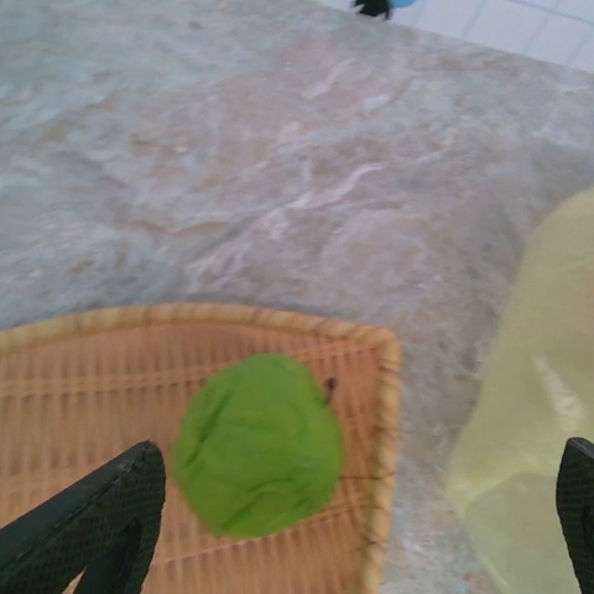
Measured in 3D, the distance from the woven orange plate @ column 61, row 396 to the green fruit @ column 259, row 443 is 0.105 metres.
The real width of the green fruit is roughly 0.065 metres.
